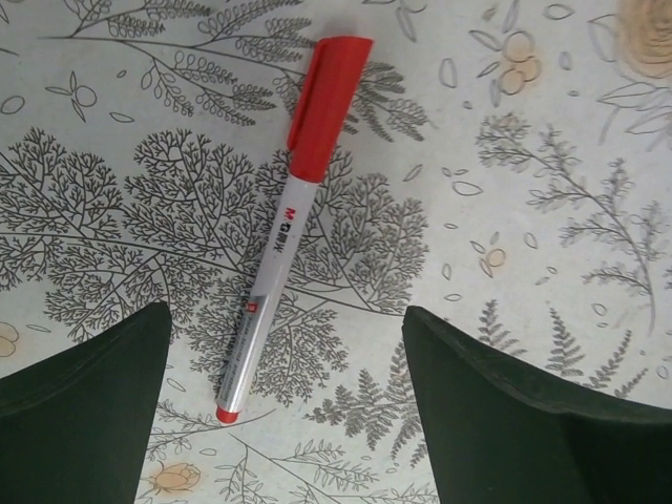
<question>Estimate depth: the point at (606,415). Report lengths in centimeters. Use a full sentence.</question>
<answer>The point at (606,415) has a depth from the camera of 6.5 cm.</answer>
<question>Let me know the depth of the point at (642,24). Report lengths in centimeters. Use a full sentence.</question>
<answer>Relative to the camera, the point at (642,24) sits at a depth of 14.8 cm.</answer>
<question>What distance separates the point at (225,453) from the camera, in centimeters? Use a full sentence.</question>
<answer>The point at (225,453) appears at a camera distance of 18.8 cm.</answer>
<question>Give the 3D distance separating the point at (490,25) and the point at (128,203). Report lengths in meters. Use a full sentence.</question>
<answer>The vector from the point at (490,25) to the point at (128,203) has a length of 0.121 m.</answer>
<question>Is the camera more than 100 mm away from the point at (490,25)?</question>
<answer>yes</answer>
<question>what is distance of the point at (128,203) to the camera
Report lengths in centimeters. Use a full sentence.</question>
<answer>The point at (128,203) has a depth from the camera of 13.5 cm.</answer>
